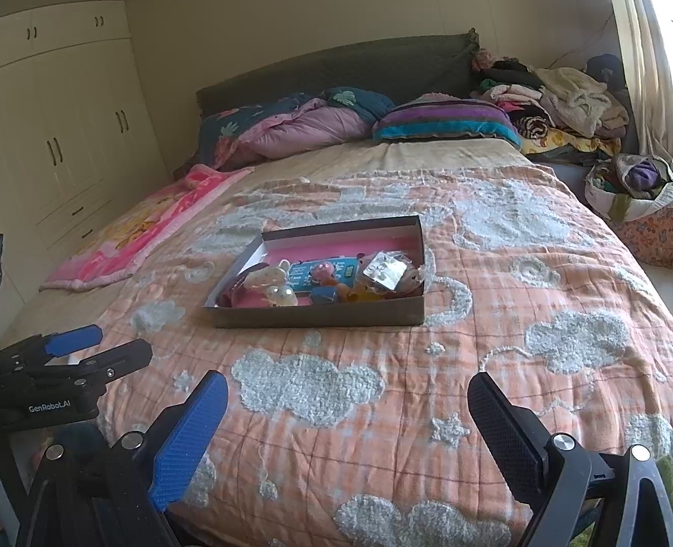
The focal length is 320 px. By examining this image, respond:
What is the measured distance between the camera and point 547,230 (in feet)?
1.508

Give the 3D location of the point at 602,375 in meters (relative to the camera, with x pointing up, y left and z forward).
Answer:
(-0.104, -0.280, 0.228)

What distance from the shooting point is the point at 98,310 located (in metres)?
0.584

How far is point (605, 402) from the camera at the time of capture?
0.204 meters

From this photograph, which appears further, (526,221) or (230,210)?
(230,210)

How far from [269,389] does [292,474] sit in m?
0.107

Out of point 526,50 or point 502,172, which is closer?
point 502,172

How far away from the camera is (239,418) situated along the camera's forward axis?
299mm

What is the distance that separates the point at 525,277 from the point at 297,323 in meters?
0.317

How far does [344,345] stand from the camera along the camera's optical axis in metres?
0.358

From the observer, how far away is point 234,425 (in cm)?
29.3

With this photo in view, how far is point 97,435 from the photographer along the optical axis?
31.5 centimetres

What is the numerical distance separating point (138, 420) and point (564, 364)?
516 millimetres

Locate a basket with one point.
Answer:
(642, 206)

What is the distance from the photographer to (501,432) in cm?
8.0

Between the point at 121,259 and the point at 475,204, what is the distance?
953mm

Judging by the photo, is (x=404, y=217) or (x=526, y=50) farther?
(x=526, y=50)

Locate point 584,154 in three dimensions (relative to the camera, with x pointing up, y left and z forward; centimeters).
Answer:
(67.4, -132.8, 121.2)
